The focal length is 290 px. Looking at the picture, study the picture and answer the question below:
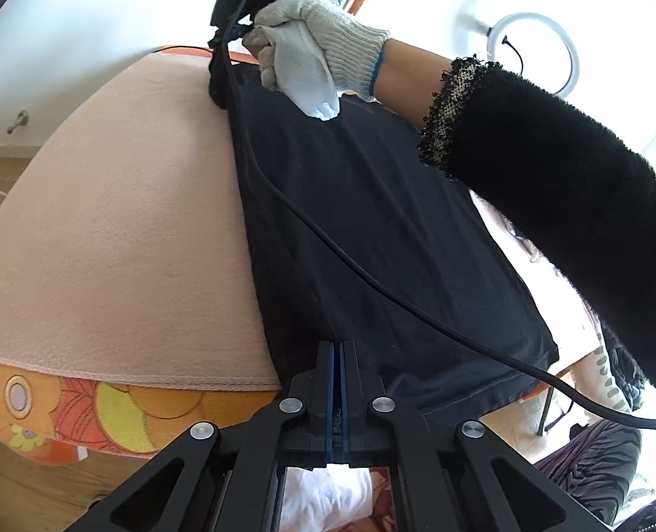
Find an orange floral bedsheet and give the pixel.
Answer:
(110,412)

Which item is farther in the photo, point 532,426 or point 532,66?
point 532,426

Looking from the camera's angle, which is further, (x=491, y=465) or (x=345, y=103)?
(x=345, y=103)

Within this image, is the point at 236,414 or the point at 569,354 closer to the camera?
the point at 236,414

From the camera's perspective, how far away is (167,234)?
0.535ft

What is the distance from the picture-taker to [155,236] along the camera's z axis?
158 millimetres

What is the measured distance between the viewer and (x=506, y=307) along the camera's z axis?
27.4 cm

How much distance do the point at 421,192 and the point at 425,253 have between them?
0.373ft

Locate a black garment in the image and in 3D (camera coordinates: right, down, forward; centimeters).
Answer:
[379, 226], at (4.5, -3.4, 24.5)

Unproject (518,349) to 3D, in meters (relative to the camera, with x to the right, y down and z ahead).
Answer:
(0.197, 0.085, 0.237)

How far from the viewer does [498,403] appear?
184 millimetres

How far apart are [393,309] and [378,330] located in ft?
0.078

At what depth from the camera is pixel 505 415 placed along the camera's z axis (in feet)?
2.272

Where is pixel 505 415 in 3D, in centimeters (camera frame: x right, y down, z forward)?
(57.1, 48.2, 69.5)

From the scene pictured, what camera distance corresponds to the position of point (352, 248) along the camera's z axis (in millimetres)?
212

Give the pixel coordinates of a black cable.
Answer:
(342,254)

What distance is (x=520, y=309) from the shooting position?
0.293 meters

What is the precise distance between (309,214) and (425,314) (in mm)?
117

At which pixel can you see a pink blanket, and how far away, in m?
(123, 245), 0.145 m

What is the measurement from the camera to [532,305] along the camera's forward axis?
0.308 m
